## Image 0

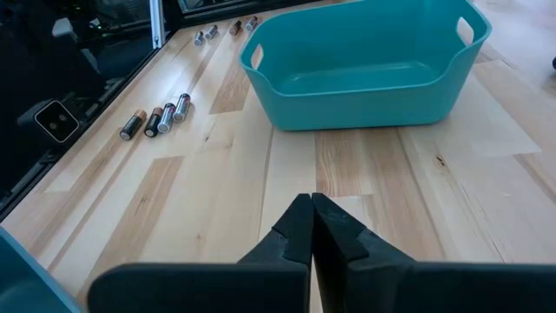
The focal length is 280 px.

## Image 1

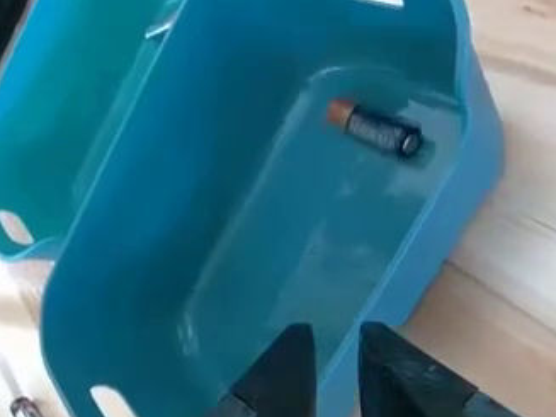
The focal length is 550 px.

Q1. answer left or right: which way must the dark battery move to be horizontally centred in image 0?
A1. Right

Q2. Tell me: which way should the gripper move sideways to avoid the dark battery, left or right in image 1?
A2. Left

